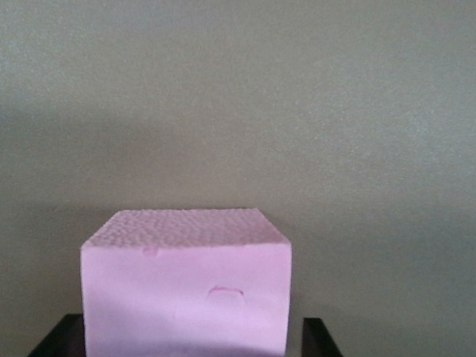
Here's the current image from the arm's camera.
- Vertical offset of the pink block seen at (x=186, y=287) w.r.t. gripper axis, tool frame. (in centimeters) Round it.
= 4 up
